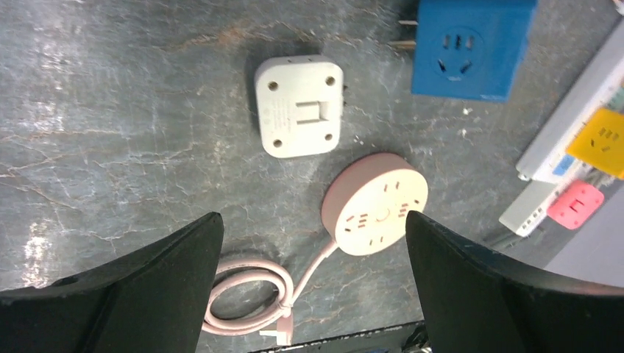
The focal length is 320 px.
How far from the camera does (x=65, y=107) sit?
167mm

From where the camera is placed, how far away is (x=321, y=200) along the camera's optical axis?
0.290m

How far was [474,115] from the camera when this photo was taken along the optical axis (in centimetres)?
31.6

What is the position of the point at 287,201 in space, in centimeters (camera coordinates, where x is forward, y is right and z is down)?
(27.2, -2.5, 2.0)

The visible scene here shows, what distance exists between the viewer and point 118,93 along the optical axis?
0.174 meters

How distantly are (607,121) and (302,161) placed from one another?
347 millimetres

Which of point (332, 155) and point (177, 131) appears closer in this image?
point (177, 131)

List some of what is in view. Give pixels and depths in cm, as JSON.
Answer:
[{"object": "dark blue cube adapter", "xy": [471, 48], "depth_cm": 18.1}, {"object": "round pink socket disc", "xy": [375, 212], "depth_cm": 28.6}, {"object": "white square plug", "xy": [299, 107], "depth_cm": 20.3}]

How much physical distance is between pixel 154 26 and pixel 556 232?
0.759m

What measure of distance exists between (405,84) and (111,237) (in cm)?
24.8

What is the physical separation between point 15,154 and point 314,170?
18.7 cm

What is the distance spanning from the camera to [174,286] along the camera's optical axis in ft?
0.320

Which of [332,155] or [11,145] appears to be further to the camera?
[332,155]

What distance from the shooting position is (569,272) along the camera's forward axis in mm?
726

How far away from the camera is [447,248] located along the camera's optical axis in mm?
100

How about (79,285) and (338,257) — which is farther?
(338,257)

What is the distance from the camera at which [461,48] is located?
183 millimetres

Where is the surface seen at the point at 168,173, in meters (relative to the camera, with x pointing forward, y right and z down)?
(0.213, -0.099, -0.003)
